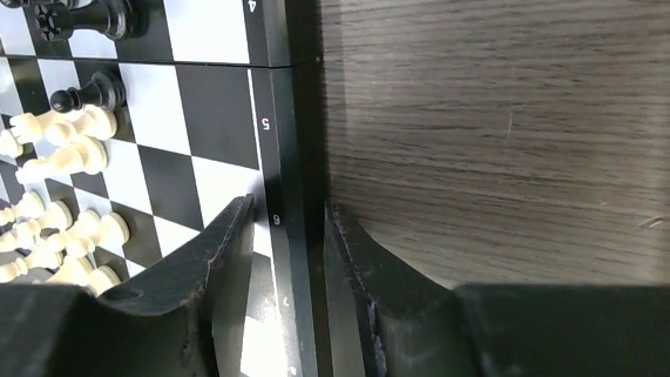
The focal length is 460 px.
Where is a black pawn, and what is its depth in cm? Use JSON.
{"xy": [102, 92], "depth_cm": 17.0}
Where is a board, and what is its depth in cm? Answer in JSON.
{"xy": [220, 120], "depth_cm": 14.6}
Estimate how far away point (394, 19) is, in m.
0.12
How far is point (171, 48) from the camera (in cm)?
14.7
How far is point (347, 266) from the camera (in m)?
0.09
